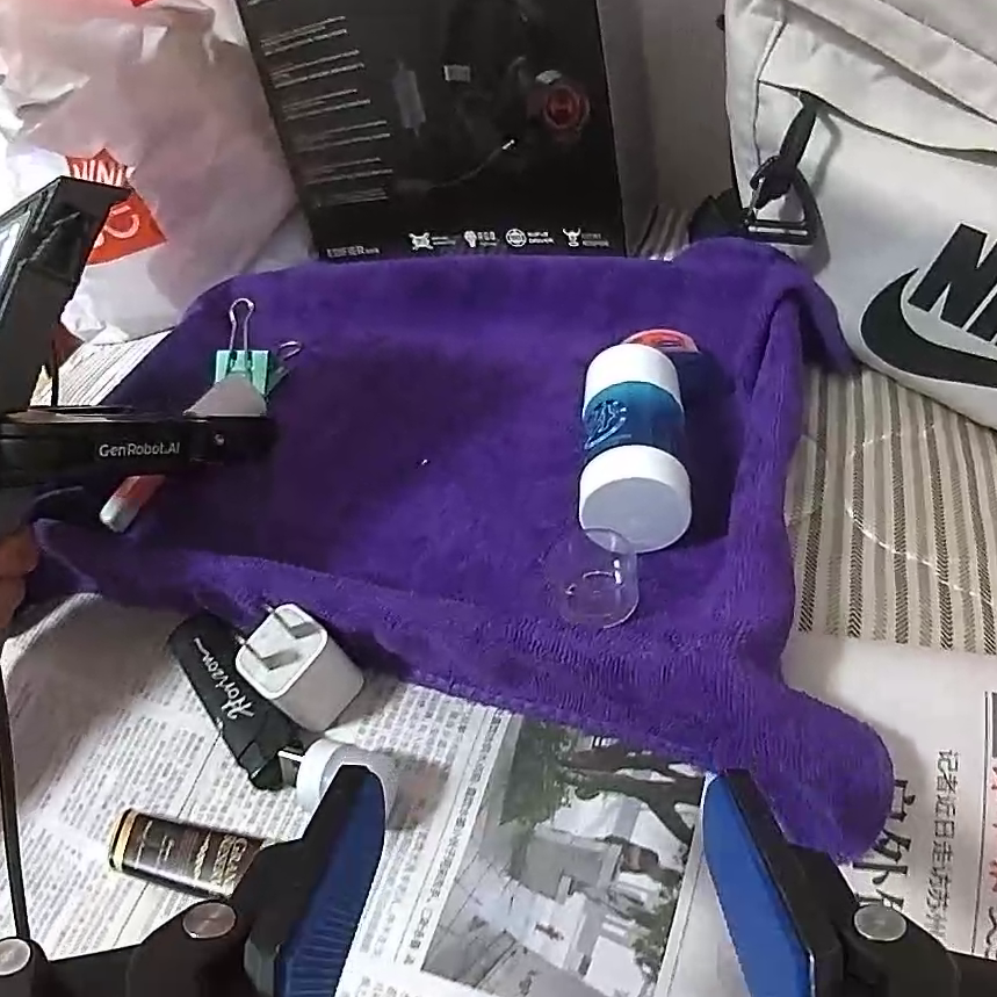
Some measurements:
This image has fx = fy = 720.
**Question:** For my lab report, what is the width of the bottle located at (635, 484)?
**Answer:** 3.1 cm

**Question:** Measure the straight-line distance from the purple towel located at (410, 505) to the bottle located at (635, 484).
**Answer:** 9.7 cm

